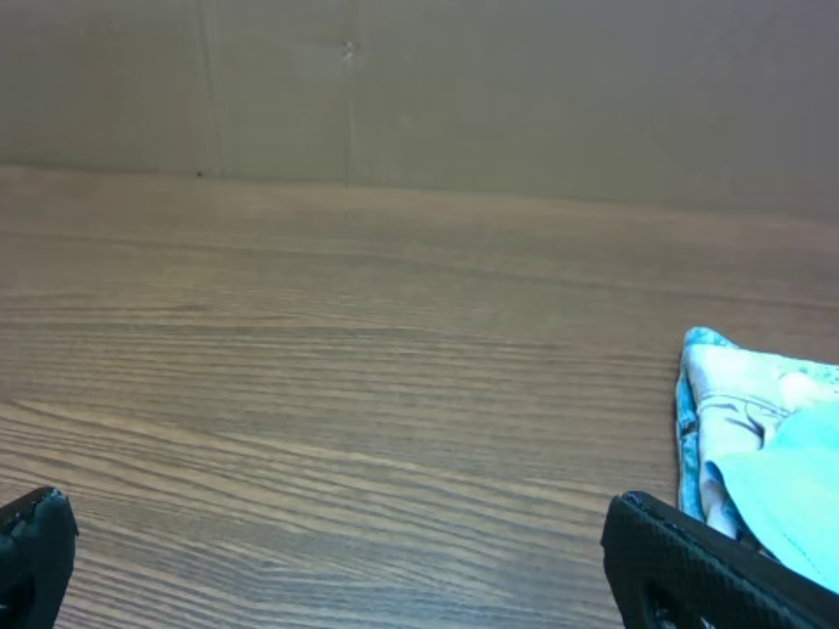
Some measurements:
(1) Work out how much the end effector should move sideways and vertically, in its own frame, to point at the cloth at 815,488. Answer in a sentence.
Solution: In gripper coordinates, pointing the fingers straight at the cloth at 815,488 calls for a shift of 20.1 cm right and 9.5 cm down.
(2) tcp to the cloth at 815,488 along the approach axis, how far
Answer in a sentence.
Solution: Along the gripper's pointing direction, the cloth at 815,488 lies ahead of the fingertips by 11.5 cm.
